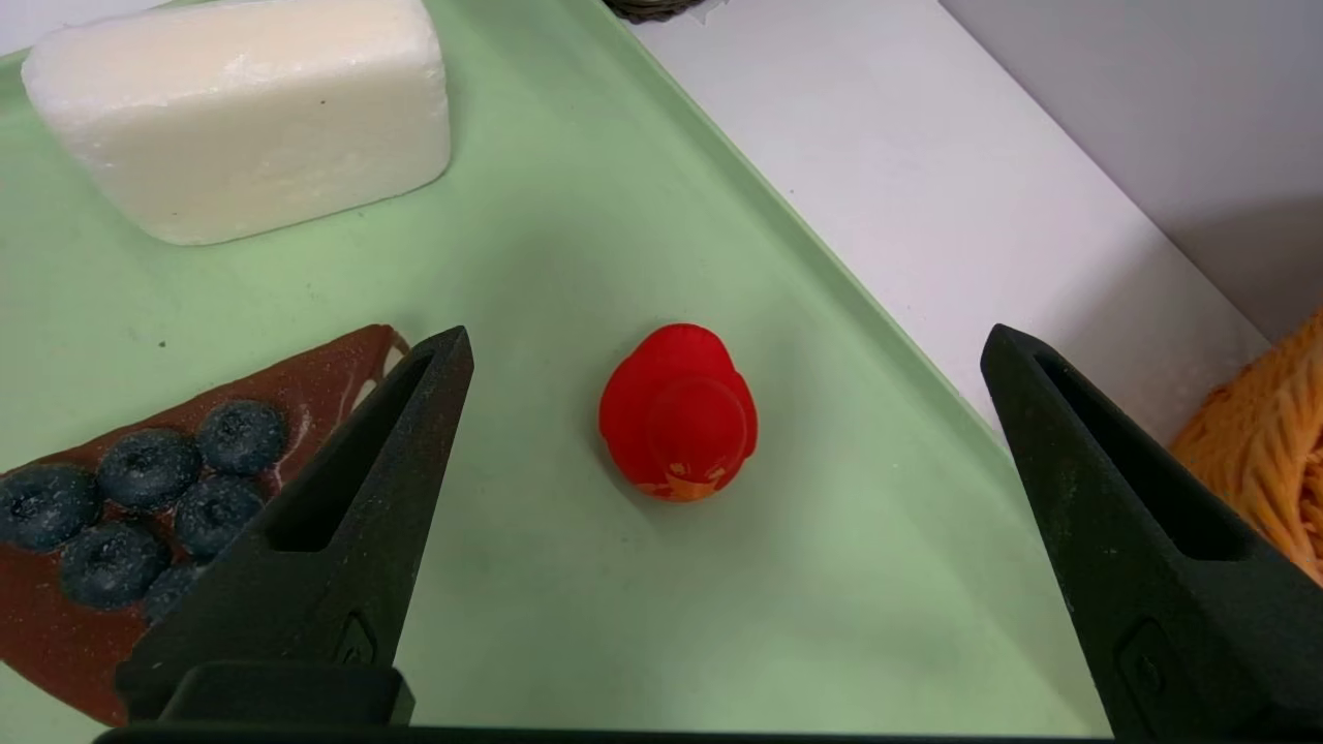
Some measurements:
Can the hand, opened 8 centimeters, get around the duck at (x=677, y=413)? yes
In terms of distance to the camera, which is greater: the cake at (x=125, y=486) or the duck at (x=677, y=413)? the duck
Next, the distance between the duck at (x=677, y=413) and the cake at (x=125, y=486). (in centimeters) roughly 11.5 centimeters
